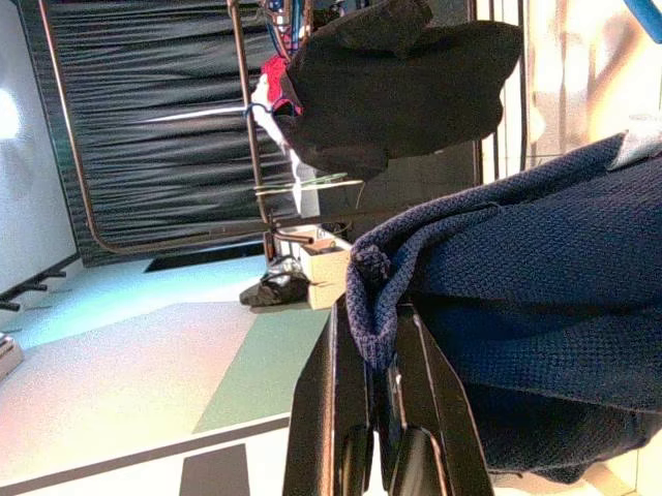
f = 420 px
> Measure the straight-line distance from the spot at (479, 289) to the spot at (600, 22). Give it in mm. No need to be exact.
1167
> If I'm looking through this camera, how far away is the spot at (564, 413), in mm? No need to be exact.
98
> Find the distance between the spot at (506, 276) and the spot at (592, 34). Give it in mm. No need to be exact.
1168
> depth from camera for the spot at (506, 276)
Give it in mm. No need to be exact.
88
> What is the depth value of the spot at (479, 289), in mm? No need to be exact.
88
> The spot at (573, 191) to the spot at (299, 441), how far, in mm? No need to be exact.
84
